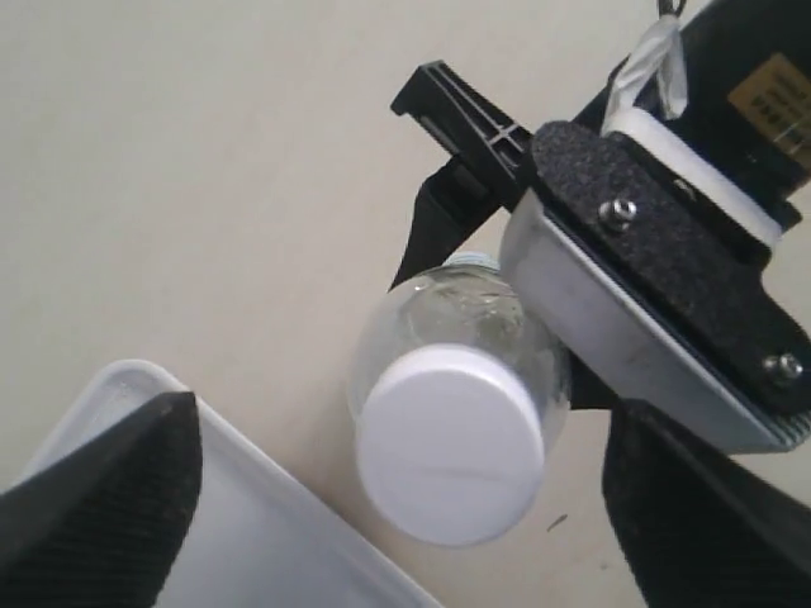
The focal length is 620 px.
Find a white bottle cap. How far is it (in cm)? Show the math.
Pixel: (449, 424)
Opposite edges: (356, 445), (542, 445)
Size in the image = 542 - 356 = 186 px
Real size ≈ 3.8 cm
Depth = focal length · real size / size in the image = 620 · 3.8 / 186 = 12.7 cm
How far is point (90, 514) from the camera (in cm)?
8.1
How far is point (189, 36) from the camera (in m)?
0.399
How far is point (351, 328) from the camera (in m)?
0.371
